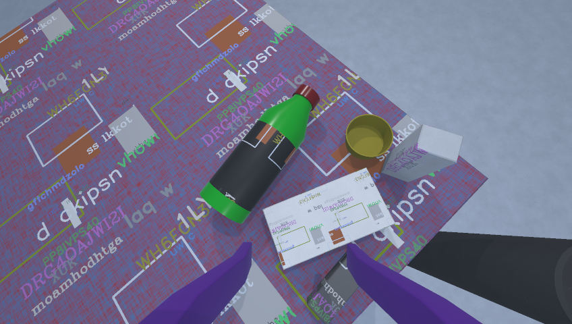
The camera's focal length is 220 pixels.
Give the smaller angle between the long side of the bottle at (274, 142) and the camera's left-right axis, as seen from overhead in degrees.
54

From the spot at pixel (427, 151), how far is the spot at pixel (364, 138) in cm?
9.5

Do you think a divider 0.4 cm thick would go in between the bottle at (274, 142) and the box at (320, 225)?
Yes.

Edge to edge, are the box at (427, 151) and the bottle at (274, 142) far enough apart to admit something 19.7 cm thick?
No.

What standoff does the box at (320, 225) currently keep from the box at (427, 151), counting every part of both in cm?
2.1

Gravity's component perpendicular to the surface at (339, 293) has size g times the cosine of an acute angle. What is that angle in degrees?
0

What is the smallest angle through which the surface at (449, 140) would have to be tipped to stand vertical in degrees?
90

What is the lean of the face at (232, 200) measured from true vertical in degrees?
63

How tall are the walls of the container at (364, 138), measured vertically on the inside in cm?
2.0

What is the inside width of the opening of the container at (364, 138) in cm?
4.9

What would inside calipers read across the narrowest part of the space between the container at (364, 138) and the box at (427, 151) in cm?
0.4

